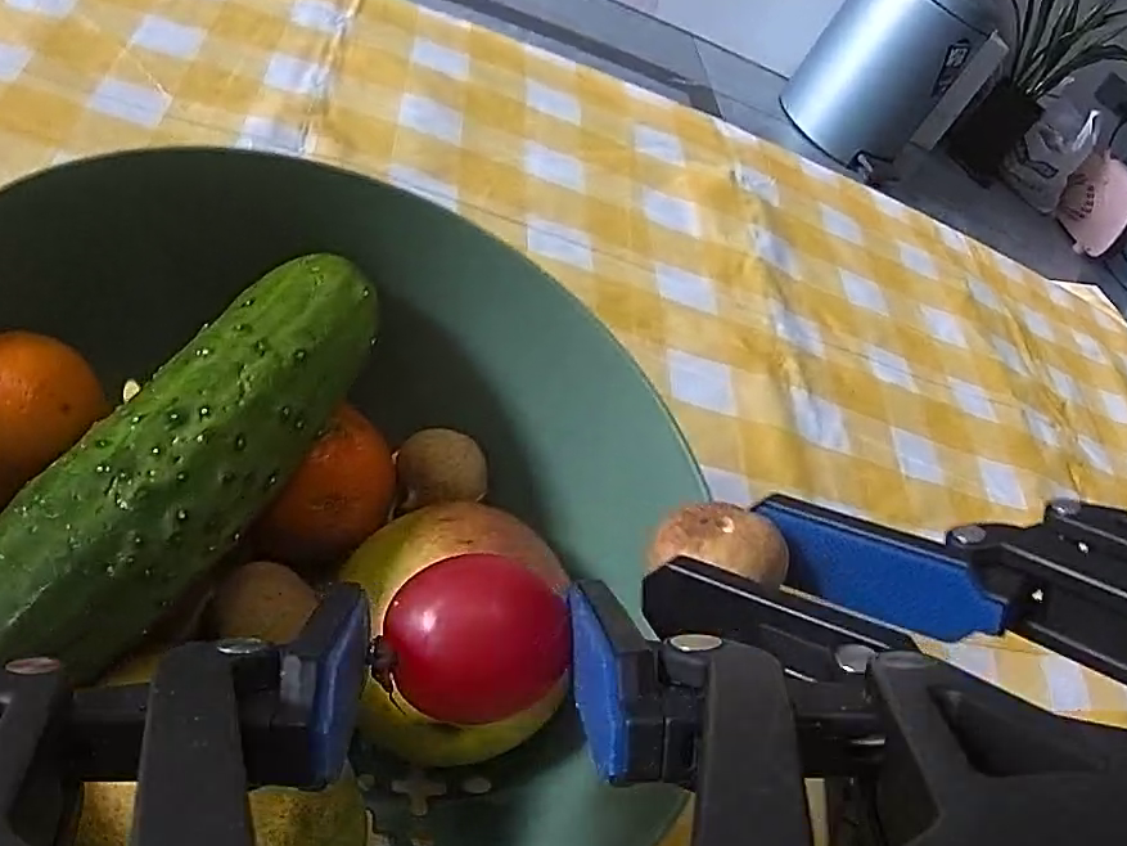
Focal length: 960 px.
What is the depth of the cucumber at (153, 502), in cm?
19.2
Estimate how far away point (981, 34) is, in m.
1.42
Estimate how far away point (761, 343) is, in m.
0.42
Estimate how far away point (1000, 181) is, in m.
1.98
